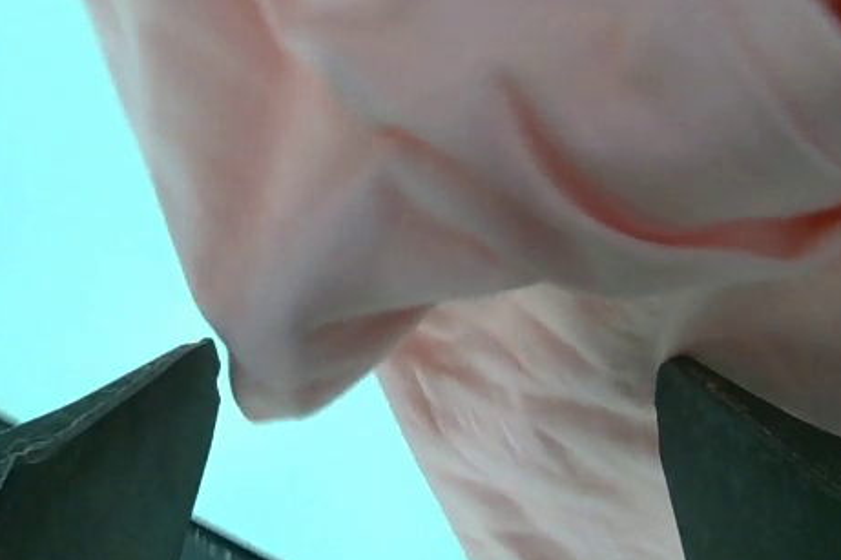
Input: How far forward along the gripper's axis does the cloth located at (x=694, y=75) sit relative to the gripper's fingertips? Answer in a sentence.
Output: It's 1.1 centimetres.
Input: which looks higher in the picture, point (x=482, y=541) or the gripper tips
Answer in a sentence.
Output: In the picture, the gripper tips appear higher than point (x=482, y=541).
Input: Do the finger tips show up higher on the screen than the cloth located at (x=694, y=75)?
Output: No.
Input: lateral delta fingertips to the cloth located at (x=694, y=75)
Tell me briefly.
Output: From here, 3.8 centimetres right.
